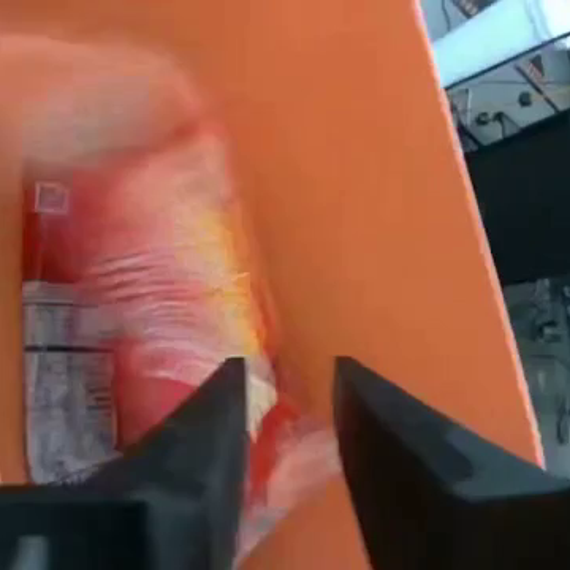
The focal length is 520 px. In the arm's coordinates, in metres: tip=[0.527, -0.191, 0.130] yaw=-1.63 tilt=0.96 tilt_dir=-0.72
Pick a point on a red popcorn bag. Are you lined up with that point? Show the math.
Red popcorn bag: pixel (132, 339)
Spot straight below the gripper: (68, 417)
Error right in the image ≈ 0.013 m
Error up in the image ≈ 0.028 m
Image right, in the arm's axes = (cos(yaw), sin(yaw)) = (cos(-1.63), sin(-1.63)) = (-0.059, -0.998)
Image up, in the arm's axes = (-sin(yaw), cos(yaw)) = (0.998, -0.059)
Move = error right × image right + error up × image up = 0.013 × (-0.059, -0.998) + 0.028 × (0.998, -0.059) = (0.027, -0.015) m
New position = tip + move = (0.527, -0.191) + (0.027, -0.015) = (0.554, -0.206) m
Length of the move = √(0.027² + (-0.015)²) = 0.031 m
Lined up (within 0.02 m)? 0.031 ≥ 0.02, so no
